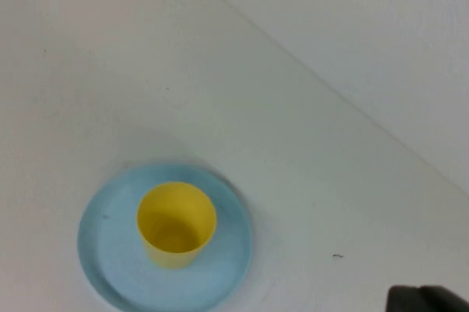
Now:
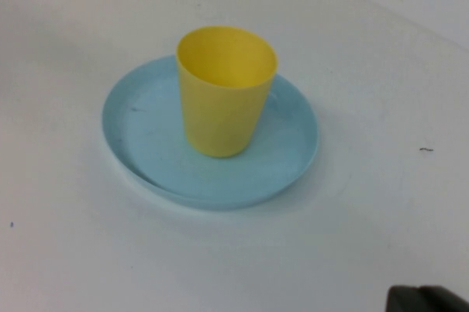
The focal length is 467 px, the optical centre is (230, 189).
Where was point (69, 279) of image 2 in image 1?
out of view
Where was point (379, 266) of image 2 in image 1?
out of view
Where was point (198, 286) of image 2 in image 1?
out of view
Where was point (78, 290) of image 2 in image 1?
out of view
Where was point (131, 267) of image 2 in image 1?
out of view
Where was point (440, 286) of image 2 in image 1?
on the gripper
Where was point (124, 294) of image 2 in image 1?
out of view
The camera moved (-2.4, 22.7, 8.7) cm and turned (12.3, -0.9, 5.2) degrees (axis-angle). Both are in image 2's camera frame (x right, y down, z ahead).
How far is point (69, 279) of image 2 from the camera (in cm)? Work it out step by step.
Match in image 1: out of view, so can't triangulate
Estimated depth ≈ 30.3 cm
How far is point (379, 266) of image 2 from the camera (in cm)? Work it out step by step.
Match in image 1: out of view, so can't triangulate
Estimated depth ≈ 33.3 cm
